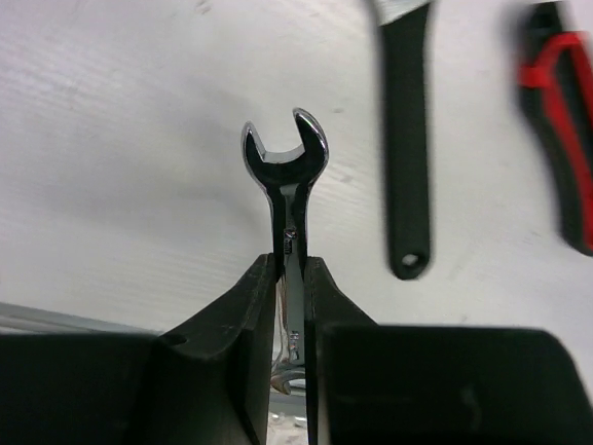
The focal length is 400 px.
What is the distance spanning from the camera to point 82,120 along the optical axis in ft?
0.50

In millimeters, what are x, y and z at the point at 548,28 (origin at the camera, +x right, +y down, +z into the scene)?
(110, -85, 170)

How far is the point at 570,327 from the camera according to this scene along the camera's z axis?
0.29 m

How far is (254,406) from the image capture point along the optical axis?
0.09m

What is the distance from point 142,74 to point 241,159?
5.0 centimetres

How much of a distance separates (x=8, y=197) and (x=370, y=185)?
15.4 centimetres

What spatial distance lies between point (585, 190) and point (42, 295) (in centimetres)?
27.3

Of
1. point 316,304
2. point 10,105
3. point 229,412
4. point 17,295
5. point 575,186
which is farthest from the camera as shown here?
point 575,186

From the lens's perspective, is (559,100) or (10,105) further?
(559,100)

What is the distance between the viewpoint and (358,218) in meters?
0.20

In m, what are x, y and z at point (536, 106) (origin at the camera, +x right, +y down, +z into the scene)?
(0.114, -0.055, 0.186)

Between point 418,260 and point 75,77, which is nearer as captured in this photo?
point 75,77

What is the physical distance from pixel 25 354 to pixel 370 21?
0.17 metres

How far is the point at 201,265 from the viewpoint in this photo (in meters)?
0.19

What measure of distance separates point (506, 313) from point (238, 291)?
23.0 cm

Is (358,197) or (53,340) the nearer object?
(53,340)

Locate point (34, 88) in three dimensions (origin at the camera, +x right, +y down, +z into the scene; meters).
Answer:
(-0.094, -0.048, 0.144)

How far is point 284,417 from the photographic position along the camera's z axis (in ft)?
0.81

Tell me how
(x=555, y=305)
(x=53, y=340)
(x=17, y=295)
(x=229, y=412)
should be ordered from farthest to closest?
(x=555, y=305) > (x=17, y=295) > (x=229, y=412) > (x=53, y=340)

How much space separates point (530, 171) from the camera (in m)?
0.22

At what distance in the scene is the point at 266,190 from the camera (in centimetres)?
12.7

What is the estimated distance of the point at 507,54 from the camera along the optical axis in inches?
7.28
